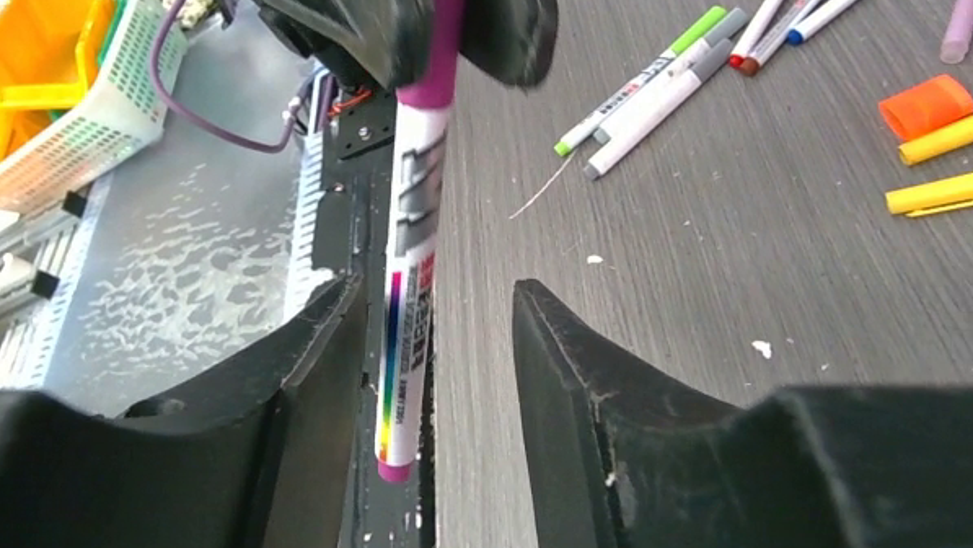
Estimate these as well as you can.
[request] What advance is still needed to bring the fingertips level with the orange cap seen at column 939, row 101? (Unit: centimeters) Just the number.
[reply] 16
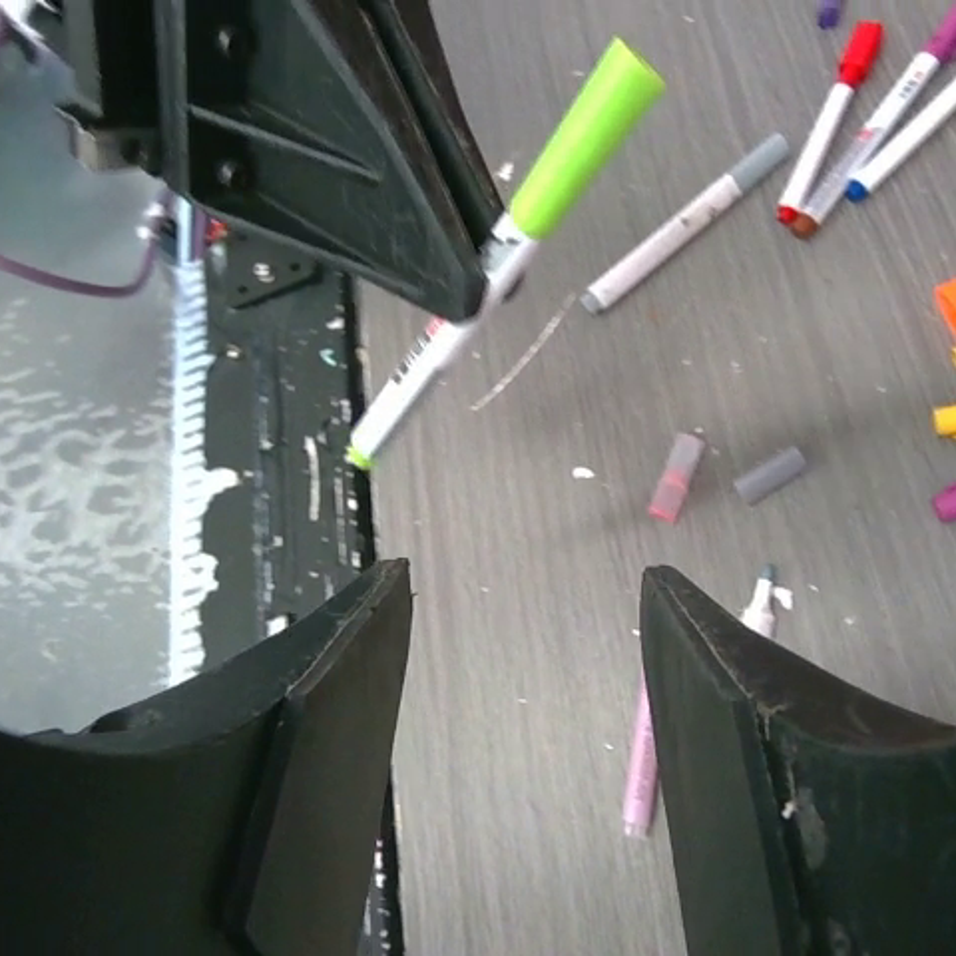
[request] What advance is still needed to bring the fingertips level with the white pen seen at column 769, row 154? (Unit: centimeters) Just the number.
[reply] 28
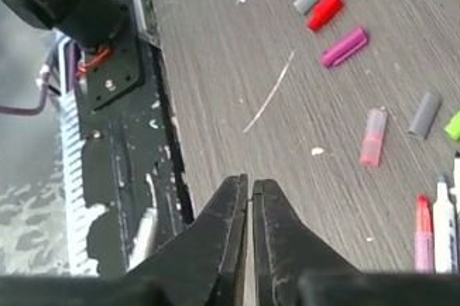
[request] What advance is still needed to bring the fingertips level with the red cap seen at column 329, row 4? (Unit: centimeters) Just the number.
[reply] 28
